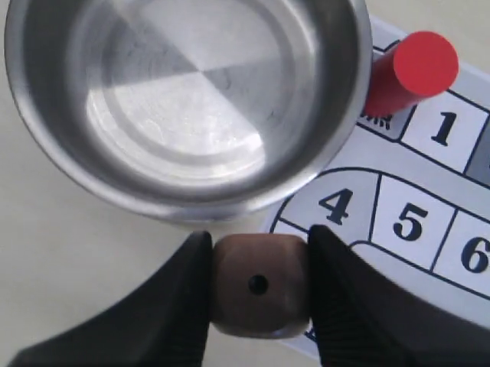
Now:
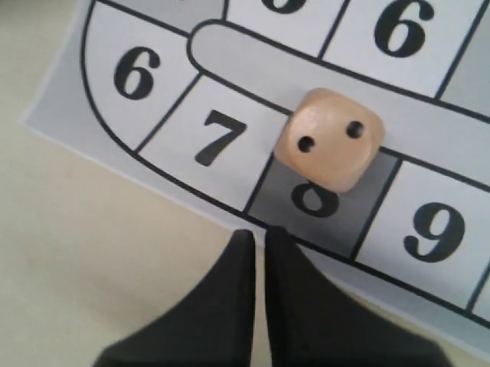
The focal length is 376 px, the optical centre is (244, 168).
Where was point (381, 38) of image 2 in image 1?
[465, 260]
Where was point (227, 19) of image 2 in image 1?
[371, 241]
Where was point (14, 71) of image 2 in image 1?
hidden
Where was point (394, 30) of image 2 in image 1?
[472, 256]
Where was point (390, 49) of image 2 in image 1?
[470, 267]
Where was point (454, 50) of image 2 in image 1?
out of view
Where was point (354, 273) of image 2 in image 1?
out of view
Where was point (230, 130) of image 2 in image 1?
hidden
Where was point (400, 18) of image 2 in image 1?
[475, 249]
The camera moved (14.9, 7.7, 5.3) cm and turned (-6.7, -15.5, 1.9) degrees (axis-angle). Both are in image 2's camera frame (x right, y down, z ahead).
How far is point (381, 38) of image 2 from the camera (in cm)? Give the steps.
In image 1: (465, 260)
Lens distortion: small
With the camera's turn undone = (465, 260) rotated by (6.7, 15.5, -1.9) degrees = (627, 220)
Disparity in x = 627 - 381 = 246 px
Pixels from centre = 627 - 244 = 383 px
Depth = (focal length × move right - pixels from centre × move ahead) / disparity = (376 × 14.9 - 383 × 5.3) / 246 = (5602.4 - 2029.9) / 246 = 3572.5 / 246 = 14.5 cm
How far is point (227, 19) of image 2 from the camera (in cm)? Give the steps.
In image 1: (371, 241)
Lens distortion: small
With the camera's turn undone = (371, 241) rotated by (6.7, 15.5, -1.9) degrees = (498, 197)
Disparity in x = 498 - 227 = 271 px
Pixels from centre = 498 - 244 = 254 px
Depth = (focal length × move right - pixels from centre × move ahead) / disparity = (376 × 14.9 - 254 × 5.3) / 271 = (5602.4 - 1346.2) / 271 = 4256.2 / 271 = 15.7 cm
